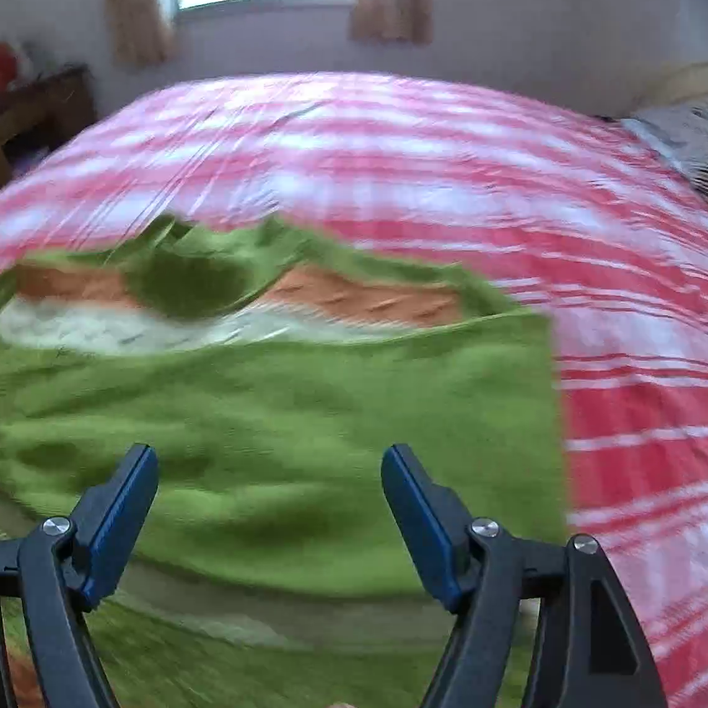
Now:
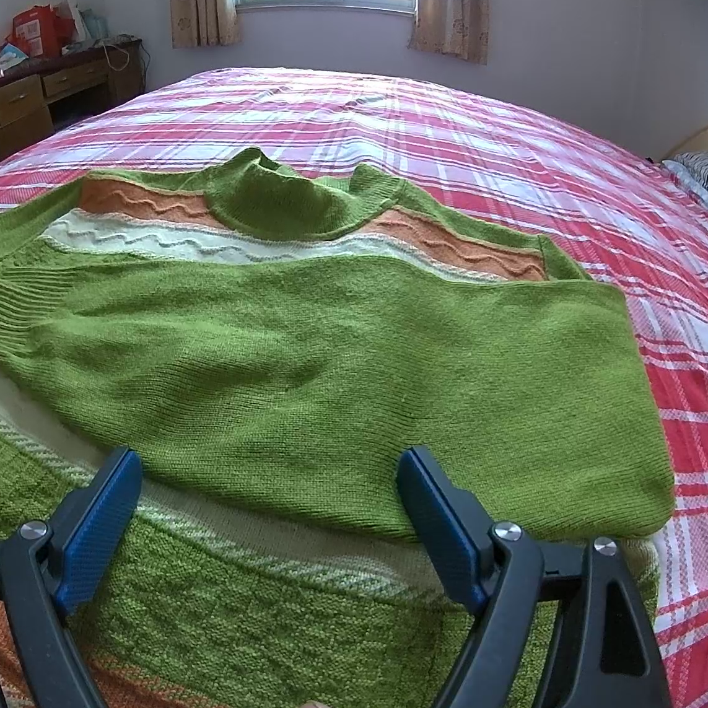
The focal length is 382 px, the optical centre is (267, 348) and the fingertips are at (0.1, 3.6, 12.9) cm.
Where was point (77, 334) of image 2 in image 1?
[22, 443]
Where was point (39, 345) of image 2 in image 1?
out of view
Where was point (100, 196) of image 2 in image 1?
[34, 283]
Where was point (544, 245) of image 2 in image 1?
[458, 275]
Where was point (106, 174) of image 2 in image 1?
[36, 262]
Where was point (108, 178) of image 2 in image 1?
[37, 266]
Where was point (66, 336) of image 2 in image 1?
[14, 445]
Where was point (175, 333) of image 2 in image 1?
[94, 436]
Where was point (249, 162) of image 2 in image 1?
[159, 232]
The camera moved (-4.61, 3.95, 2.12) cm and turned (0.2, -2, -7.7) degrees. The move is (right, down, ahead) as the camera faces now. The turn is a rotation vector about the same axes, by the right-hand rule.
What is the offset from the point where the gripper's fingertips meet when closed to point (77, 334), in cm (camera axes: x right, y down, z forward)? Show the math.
Same point in image 1: (22, 443)
Lens distortion: too large to triangulate
Estimated depth ≈ 14.8 cm
Right of the camera ≈ -8.1 cm
Down from the camera ≈ -0.6 cm
Offset = (right, down, depth) − fingertips = (-8.1, -0.6, 14.8) − (0.1, 3.6, 12.9) = (-8.2, -4.2, 1.9) cm
Would closing now pinch that exact spot? no
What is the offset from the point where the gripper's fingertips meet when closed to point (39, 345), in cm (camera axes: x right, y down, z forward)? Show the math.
Same point in image 1: out of view, so can't triangulate
Estimated depth ≈ 14.4 cm
Right of the camera ≈ -9.9 cm
Down from the camera ≈ -0.1 cm
Offset = (right, down, depth) − fingertips = (-9.9, -0.1, 14.4) − (0.1, 3.6, 12.9) = (-10.0, -3.7, 1.5) cm
Would closing now pinch that exact spot? no
